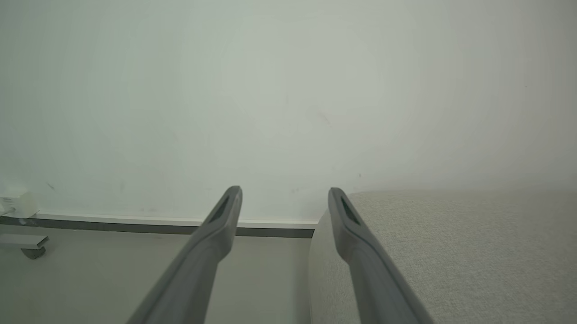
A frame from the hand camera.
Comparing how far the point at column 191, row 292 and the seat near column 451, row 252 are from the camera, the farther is the seat near column 451, row 252.
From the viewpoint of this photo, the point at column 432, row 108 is 56.7 centimetres away.
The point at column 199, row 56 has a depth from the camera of 51.2 centimetres.
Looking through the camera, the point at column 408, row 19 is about 47.9 centimetres away.
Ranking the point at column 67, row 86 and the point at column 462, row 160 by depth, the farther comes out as the point at column 462, row 160.
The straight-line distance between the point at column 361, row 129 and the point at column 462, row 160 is 32.6 centimetres.
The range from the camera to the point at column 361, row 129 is 59.3 centimetres.
